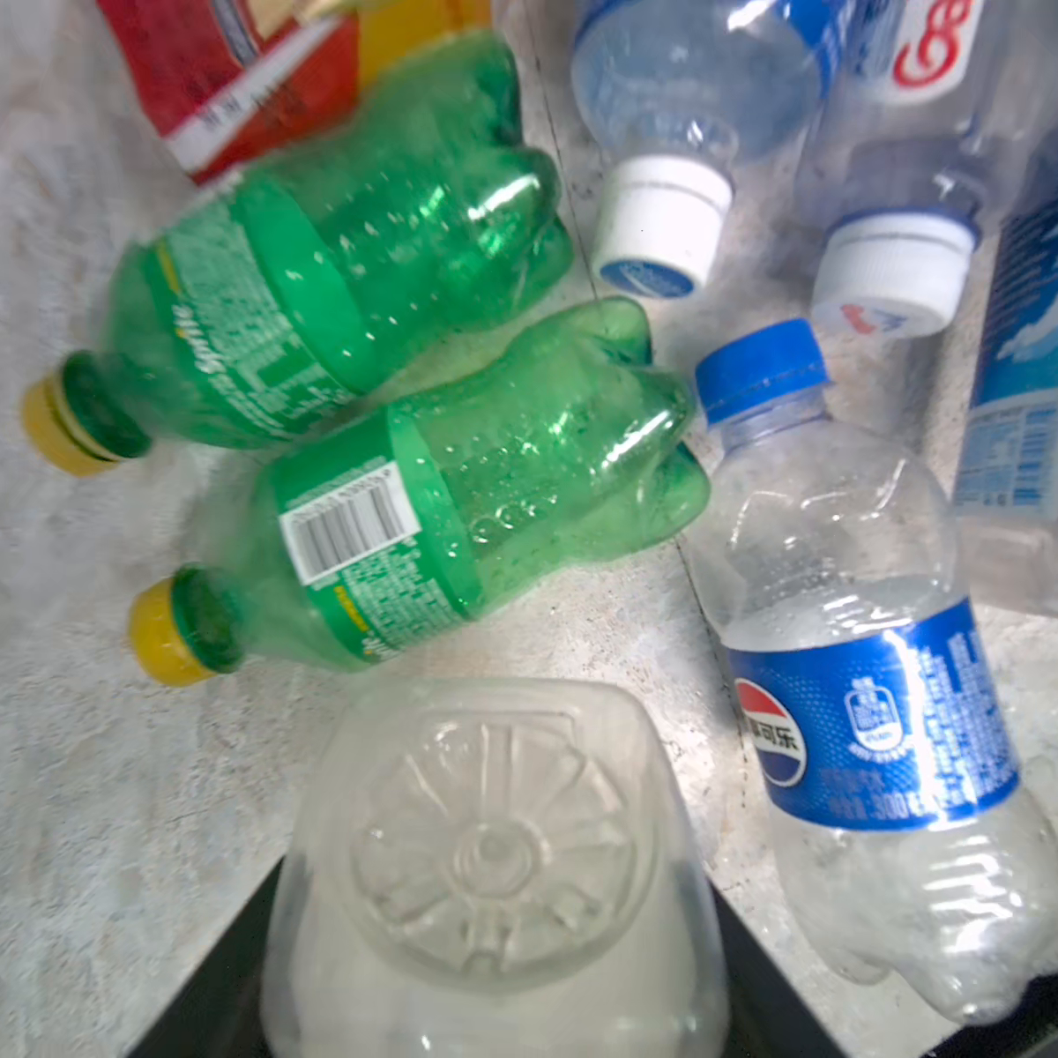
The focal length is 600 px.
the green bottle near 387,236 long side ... 16 cm
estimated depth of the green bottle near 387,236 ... 14 cm
